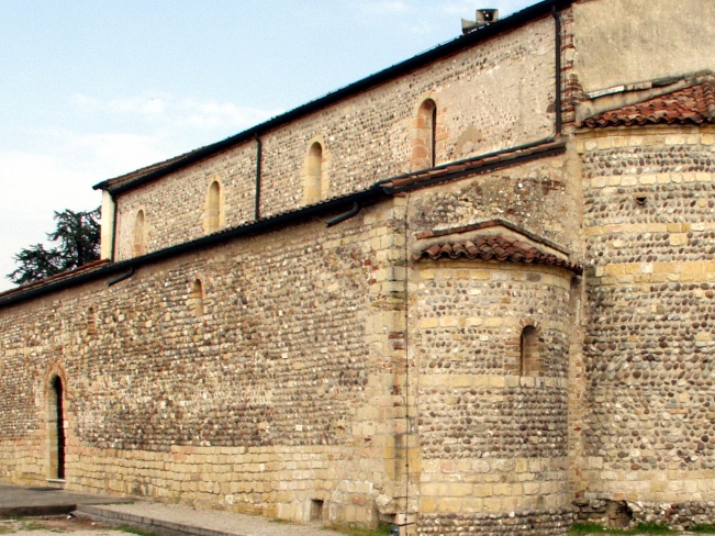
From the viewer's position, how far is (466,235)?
14778 millimetres

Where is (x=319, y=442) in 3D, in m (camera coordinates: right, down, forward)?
(-0.57, 2.61, 15.77)

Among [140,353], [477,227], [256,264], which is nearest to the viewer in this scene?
[477,227]

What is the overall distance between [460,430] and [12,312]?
16.2 meters

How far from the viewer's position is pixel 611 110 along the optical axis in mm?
16154

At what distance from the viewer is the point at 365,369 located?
1483 cm

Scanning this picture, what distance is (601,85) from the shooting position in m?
16.4

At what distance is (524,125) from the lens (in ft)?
55.4

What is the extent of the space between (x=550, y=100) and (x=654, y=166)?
202cm

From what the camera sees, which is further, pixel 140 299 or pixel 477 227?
pixel 140 299

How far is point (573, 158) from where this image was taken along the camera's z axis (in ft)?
52.3

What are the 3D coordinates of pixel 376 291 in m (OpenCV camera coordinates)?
(0.27, 0.33, 14.73)

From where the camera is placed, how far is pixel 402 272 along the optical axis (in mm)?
14583

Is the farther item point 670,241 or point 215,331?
point 215,331

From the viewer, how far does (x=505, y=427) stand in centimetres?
1421

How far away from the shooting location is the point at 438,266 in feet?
47.4

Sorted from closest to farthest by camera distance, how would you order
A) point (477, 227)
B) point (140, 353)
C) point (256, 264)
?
point (477, 227), point (256, 264), point (140, 353)

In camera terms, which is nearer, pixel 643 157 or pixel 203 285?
pixel 643 157

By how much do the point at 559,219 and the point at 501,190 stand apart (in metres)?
1.10

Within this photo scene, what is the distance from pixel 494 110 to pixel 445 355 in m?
5.15

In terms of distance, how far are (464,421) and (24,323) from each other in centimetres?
1527

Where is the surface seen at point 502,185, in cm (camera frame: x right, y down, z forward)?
(213, -122, 1527)

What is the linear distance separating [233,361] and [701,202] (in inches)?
320
